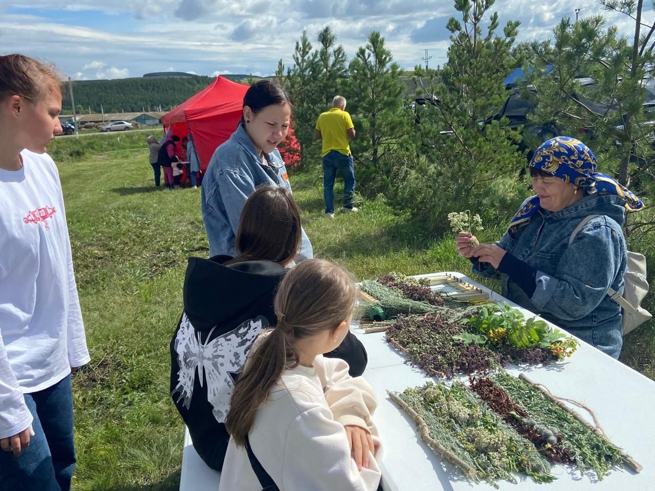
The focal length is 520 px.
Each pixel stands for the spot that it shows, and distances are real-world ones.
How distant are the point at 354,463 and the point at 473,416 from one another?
470 millimetres

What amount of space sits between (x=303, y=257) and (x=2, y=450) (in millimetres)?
1304

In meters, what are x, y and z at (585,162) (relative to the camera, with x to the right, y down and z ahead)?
(1.22, -0.39, 2.48)

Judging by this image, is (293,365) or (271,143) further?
(271,143)

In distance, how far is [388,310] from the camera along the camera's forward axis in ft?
8.33

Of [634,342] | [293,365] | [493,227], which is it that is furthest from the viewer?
[493,227]

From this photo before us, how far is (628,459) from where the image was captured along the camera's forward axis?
1440mm

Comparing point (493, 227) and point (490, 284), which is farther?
point (493, 227)

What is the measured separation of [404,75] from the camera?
9539 mm

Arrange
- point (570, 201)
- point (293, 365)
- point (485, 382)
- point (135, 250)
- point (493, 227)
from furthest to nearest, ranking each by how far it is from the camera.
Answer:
point (135, 250)
point (493, 227)
point (570, 201)
point (485, 382)
point (293, 365)

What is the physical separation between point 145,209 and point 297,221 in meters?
9.55

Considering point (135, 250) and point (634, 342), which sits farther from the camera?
point (135, 250)

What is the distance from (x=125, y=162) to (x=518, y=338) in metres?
24.4

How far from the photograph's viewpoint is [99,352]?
415cm

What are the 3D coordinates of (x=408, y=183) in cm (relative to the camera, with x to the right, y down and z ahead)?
(105, -80, 677)

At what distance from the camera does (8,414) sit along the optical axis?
1.52 meters

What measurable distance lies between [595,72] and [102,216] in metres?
9.03

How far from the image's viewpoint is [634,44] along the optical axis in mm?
3918

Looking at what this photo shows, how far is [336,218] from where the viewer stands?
817 cm

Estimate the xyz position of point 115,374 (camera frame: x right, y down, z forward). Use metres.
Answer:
(-1.56, 0.95, 3.85)

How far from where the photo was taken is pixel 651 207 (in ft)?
14.5

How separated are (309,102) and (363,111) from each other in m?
3.21

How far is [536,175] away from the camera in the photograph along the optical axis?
2578 mm
